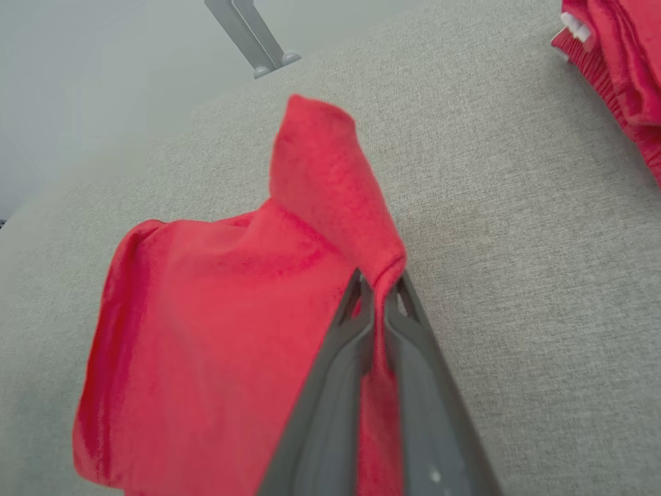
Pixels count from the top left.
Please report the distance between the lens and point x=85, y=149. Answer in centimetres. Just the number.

89.7

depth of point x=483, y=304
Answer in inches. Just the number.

6.2

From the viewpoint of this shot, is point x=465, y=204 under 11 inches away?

yep

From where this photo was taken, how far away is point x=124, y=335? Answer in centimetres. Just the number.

20.3

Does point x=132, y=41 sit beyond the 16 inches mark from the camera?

yep

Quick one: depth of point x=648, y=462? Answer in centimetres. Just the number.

10.8

